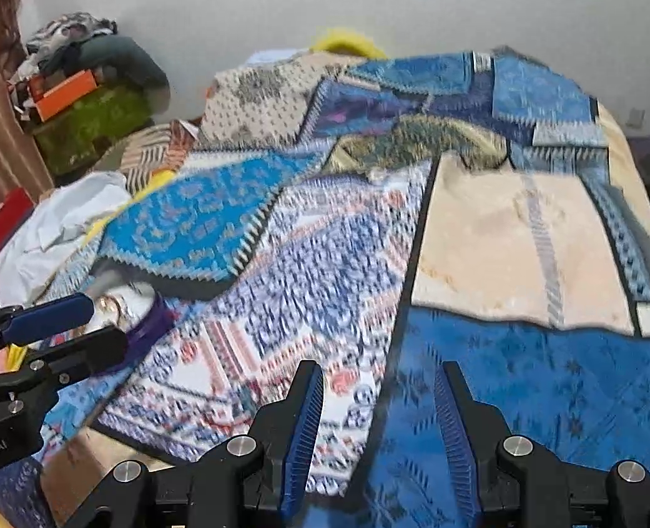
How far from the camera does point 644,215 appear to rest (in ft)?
1.33

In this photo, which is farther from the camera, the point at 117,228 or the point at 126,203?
the point at 126,203

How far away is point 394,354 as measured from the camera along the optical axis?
21.1cm

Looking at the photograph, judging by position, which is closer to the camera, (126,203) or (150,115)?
(126,203)

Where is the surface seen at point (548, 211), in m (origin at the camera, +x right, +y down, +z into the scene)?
(0.205, -0.051, 0.312)

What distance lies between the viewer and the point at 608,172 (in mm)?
438

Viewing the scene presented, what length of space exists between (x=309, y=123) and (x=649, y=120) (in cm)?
154.3

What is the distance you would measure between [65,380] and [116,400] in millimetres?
95

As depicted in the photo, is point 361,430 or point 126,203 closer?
point 361,430

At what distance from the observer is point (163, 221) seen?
423 millimetres

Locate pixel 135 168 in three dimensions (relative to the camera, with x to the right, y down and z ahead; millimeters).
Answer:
(-589, -294, 1063)

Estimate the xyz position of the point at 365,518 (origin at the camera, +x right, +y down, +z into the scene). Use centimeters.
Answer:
(1.3, 10.2, 13.0)

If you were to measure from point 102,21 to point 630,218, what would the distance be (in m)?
1.99

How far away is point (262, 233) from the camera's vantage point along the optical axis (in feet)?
1.23

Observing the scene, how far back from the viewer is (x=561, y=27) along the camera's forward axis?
41.17 inches

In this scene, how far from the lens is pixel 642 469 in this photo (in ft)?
0.17

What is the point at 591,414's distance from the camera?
0.16m

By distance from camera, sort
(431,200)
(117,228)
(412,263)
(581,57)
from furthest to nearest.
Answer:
(581,57) → (117,228) → (431,200) → (412,263)

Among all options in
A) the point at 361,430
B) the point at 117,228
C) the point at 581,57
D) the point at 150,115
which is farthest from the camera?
the point at 150,115

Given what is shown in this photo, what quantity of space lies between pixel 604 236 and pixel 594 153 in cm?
27.2

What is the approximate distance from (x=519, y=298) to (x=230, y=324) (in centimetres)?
19.4

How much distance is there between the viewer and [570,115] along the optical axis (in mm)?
546

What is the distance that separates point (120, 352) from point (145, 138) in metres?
1.16
